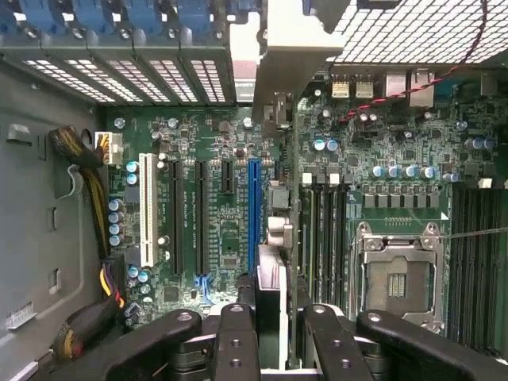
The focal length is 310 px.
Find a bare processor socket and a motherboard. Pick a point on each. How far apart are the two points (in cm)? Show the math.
Bare processor socket: at (397, 282), depth ~ 24.7 cm
Motherboard: at (222, 142), depth ~ 24.3 cm
Gap in the image plane ~ 17.7 cm
Depth gap = 24.7 - 24.3 = 0.4 cm
Distance = sqrt(gap in the image plane**2 + depth gap**2) = sqrt(17.7**2 + 0.4**2) = 17.7 cm
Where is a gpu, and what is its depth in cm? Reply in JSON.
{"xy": [272, 279], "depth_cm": 12.8}
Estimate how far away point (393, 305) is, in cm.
24.8
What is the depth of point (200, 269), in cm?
23.8
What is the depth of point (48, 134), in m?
0.182
